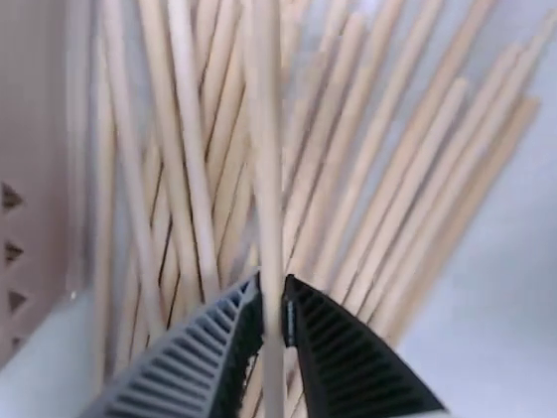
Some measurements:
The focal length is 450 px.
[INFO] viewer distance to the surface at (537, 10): 11.6 centimeters.
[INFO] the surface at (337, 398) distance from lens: 9.0 centimeters.
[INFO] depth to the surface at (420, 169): 13.6 centimeters.
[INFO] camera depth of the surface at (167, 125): 13.3 centimeters.
